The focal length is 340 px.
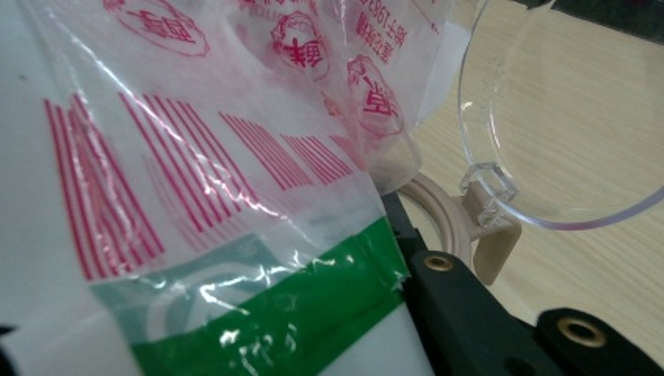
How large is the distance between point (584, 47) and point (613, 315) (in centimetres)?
31.6

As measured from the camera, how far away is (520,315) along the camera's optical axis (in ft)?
0.634

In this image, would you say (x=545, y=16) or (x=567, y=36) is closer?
(x=567, y=36)

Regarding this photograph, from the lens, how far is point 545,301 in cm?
19.7

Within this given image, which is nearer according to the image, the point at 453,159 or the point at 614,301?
the point at 614,301

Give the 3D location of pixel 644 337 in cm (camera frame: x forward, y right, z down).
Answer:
(18.2, 16.8, 8.0)

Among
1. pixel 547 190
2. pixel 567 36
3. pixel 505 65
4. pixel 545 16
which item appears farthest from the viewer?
pixel 545 16

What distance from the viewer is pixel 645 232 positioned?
222 millimetres

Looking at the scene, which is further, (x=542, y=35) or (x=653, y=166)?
(x=542, y=35)

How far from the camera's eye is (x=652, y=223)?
0.225 m

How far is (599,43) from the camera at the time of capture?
0.377 metres

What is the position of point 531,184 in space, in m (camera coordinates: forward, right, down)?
(0.253, 0.151, -0.004)

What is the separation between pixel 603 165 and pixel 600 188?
0.026m

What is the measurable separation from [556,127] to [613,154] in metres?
0.045

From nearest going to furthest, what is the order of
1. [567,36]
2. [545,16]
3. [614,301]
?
[614,301], [567,36], [545,16]

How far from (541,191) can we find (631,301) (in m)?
0.085

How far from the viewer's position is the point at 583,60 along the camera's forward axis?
0.355m

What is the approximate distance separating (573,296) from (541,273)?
20mm

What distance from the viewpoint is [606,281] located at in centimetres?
20.2

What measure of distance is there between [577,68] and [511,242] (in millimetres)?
303

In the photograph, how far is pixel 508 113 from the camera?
30.7cm

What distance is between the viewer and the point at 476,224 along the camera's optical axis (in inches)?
4.59

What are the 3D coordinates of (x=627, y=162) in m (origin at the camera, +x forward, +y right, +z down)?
(0.261, 0.230, -0.021)
